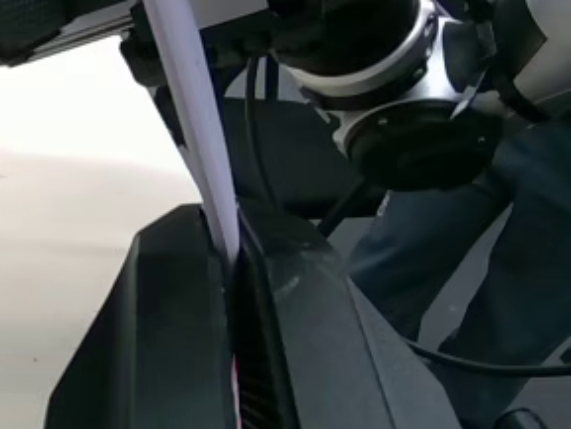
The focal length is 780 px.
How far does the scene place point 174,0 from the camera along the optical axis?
0.069 metres

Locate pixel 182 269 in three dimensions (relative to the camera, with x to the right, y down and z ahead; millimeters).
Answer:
(-10, 5, 76)

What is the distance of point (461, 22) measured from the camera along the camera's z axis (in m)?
0.350

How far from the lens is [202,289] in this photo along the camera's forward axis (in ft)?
0.242

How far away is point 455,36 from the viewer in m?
0.346

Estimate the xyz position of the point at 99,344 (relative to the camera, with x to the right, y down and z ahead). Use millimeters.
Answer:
(-17, 12, 70)

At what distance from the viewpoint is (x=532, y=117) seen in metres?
0.343

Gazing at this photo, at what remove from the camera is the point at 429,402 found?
68mm

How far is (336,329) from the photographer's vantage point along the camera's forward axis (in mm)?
70

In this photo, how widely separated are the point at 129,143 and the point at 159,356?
17.90 inches

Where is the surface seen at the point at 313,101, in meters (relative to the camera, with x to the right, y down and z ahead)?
(0.011, -0.051, 0.356)

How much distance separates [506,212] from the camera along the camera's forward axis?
1.188m

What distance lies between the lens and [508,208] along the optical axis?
1192 mm
